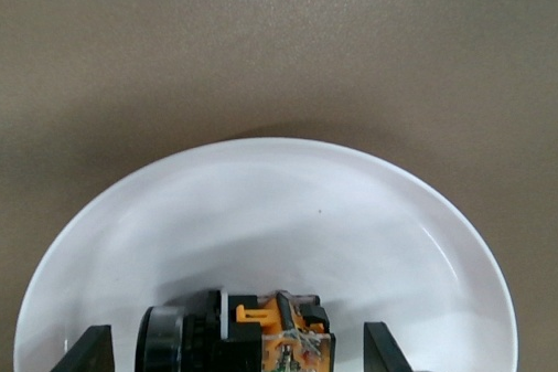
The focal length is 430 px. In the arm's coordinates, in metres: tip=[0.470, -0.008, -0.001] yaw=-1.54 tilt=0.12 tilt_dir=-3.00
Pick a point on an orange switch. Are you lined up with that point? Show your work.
Orange switch: pixel (235, 364)
Where the gripper would land: (237, 331)
Gap right in the picture ≈ 0.000 m
Gap up in the picture ≈ 0.003 m
Picture right, in the arm's axes = (cos(yaw), sin(yaw)) = (cos(-1.54), sin(-1.54)) = (0.031, -1.000)
Picture up, in the arm's axes = (-sin(yaw), cos(yaw)) = (1.000, 0.031)
Move = gap right × picture right + gap up × picture up = 0.000 × (0.031, -1.000) + 0.003 × (1.000, 0.031) = (0.003, 0.000) m
Target = tip + move = (0.470, -0.008) + (0.003, 0.000) = (0.473, -0.008) m
Length of the move = √(0.003² + 0.000²) = 0.003 m
Lined up (within 0.02 m)? 0.003 < 0.02, so yes
